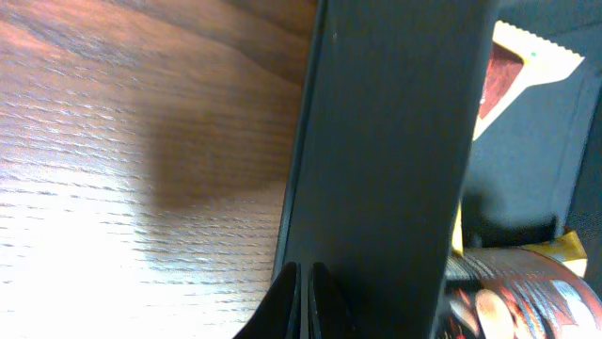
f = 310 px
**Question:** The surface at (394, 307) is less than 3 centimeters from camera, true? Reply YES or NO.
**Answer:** NO.

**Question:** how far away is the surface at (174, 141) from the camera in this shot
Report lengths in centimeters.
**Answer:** Approximately 11.1 centimeters.

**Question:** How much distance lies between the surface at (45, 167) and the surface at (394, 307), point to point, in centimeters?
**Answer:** 11.3 centimeters

